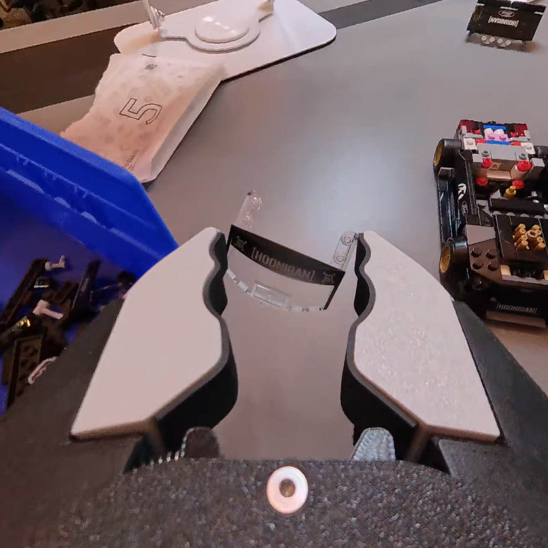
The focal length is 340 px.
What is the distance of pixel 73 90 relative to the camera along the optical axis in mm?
353

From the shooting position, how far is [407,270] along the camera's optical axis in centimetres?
10.1

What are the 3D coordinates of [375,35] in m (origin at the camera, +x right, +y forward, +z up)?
(0.117, 0.362, 0.272)

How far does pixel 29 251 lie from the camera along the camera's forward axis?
0.251m

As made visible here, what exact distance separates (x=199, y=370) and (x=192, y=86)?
1.057 feet

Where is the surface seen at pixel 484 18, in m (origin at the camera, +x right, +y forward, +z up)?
(0.221, 0.325, 0.268)

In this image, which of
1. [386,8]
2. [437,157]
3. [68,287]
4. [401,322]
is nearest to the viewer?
[401,322]

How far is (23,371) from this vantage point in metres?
0.201

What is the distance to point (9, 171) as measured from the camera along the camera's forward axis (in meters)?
0.219

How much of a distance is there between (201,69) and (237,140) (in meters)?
0.108

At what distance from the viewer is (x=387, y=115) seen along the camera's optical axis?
29.4 centimetres

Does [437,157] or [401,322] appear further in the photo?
[437,157]

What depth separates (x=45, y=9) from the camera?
2.063 meters

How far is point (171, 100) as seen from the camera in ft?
1.041

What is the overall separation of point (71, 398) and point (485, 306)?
0.669 ft

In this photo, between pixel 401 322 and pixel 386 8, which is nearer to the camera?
pixel 401 322

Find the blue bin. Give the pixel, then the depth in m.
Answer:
(36,169), 0.185 m

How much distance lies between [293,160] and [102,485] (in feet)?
0.847
